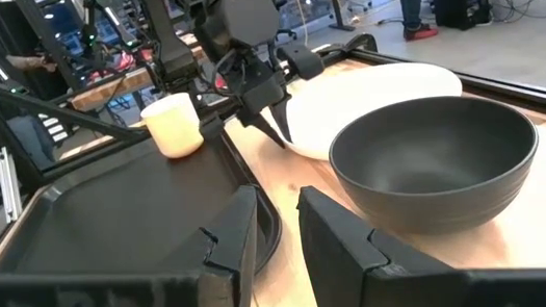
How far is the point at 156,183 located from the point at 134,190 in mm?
39

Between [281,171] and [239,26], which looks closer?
[239,26]

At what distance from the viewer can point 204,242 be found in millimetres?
68

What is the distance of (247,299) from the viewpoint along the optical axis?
3.10 inches

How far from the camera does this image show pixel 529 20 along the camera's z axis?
2.914 metres

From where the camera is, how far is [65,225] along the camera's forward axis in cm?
50.6

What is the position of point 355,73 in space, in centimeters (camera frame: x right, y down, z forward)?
(14.7, -14.5, 62.0)

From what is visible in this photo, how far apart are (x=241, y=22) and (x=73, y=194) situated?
471 millimetres

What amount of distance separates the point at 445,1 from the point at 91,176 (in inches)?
142.81

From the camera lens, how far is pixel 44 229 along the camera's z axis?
1.693ft

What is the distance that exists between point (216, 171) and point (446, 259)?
0.324 metres

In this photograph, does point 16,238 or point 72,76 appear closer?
point 16,238

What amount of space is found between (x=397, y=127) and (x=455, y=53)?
290.8cm

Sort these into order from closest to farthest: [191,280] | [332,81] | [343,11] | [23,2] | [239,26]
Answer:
[191,280]
[239,26]
[332,81]
[23,2]
[343,11]

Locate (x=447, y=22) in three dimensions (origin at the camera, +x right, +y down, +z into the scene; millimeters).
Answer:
(1690, -1273, 3350)

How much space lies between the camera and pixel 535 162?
33.0cm

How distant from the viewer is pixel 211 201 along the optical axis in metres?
0.438

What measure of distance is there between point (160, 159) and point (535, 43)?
9.653 ft

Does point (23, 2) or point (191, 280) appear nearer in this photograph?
point (191, 280)

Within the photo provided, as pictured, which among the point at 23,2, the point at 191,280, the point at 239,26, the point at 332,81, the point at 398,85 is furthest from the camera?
the point at 23,2

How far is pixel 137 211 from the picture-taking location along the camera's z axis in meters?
0.476

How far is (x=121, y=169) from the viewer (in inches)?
24.70

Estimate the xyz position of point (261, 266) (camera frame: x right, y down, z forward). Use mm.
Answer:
(-10, 97, 293)
